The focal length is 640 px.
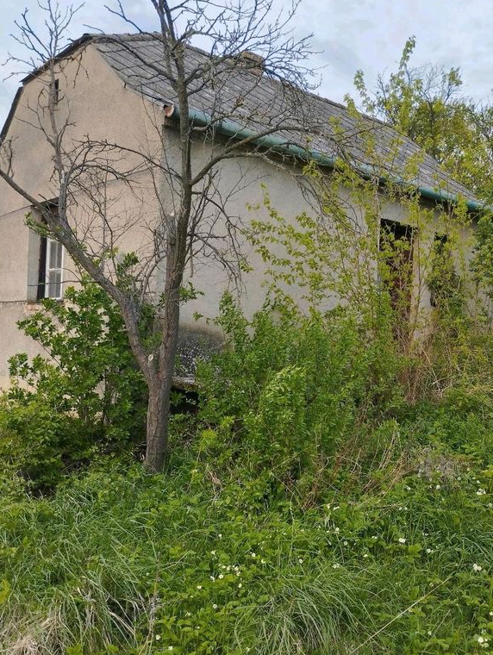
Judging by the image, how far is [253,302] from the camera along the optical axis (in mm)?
7074

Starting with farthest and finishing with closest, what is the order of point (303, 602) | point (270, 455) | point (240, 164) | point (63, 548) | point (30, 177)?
point (30, 177) → point (240, 164) → point (270, 455) → point (63, 548) → point (303, 602)

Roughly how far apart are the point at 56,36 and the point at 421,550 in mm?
4700

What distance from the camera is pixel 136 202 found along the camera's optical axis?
21.0ft

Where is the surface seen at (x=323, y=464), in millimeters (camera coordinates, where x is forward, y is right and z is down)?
(4146, 508, 900)

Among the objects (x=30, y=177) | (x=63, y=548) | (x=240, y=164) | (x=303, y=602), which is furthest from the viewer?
(x=30, y=177)

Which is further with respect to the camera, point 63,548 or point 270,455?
point 270,455

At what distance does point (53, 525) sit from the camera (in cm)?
375

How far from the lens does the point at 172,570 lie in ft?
10.6

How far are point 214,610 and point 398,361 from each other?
338 centimetres

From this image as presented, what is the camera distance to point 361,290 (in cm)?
653

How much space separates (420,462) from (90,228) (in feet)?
13.1

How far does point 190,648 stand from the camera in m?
2.79

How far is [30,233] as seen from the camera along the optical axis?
833 cm

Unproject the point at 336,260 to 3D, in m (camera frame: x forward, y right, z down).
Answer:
(6.55, 0.93, -0.68)

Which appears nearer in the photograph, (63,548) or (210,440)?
(63,548)

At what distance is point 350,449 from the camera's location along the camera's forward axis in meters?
4.46

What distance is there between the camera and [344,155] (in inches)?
193

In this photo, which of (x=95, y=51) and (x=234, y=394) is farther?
(x=95, y=51)

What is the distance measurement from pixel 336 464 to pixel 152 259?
8.78ft

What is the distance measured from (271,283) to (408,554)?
13.4 feet

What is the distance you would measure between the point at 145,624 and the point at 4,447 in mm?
2101

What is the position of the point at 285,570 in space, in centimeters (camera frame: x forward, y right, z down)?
(314, 20, 122)
